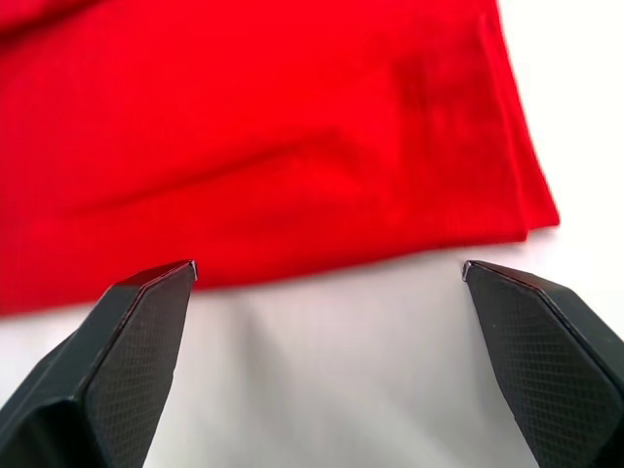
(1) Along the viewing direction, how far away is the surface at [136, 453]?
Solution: 6.6cm
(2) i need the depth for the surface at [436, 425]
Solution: 9.7cm
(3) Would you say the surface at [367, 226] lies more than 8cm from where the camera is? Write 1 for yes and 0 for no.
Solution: 1
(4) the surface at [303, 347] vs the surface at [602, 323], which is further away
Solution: the surface at [303, 347]
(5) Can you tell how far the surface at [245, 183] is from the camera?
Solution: 12.8cm
